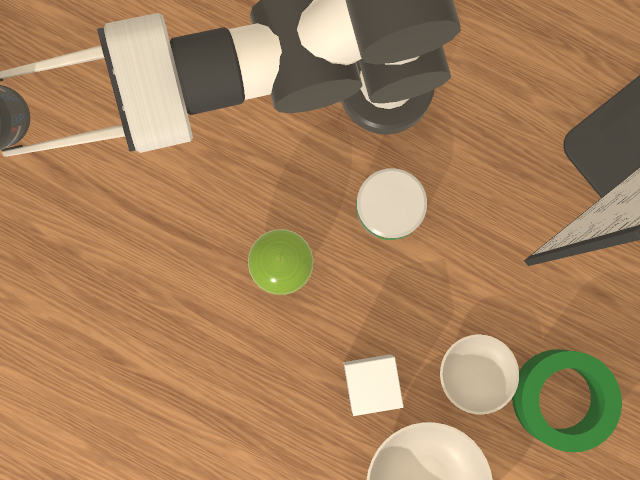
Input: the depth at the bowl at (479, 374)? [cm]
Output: about 95.3 centimetres
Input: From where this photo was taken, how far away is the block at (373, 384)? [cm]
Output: about 89.8 centimetres
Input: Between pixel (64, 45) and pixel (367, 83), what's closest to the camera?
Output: pixel (367, 83)
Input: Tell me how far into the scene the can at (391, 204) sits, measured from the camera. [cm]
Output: about 94.1 centimetres
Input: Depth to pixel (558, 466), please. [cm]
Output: about 94.6 centimetres
